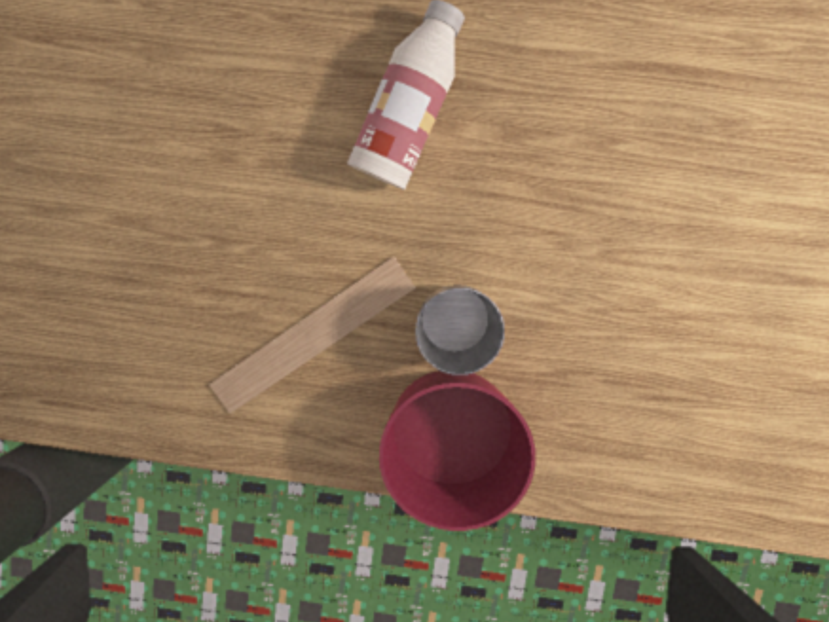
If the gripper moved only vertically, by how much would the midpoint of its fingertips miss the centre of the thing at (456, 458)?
about 130 mm
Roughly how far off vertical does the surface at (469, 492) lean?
about 7°
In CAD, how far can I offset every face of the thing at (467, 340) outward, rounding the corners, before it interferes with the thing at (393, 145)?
about 88 mm
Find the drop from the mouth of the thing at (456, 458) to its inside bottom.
about 62 mm
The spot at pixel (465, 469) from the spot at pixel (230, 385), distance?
about 235 mm
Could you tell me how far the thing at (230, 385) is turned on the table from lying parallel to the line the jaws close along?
about 35°
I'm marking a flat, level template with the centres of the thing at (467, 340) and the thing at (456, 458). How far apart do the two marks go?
about 104 mm
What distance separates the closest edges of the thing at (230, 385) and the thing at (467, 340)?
about 15 mm
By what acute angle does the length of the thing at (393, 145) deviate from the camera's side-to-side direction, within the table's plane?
about 66°
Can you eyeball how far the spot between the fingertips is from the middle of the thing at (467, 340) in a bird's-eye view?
about 46 mm
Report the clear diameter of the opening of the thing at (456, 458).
about 120 mm
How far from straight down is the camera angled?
about 9°
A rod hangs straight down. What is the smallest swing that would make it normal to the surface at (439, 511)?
about 84°
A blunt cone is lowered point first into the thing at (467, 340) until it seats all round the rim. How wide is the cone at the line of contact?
about 68 mm
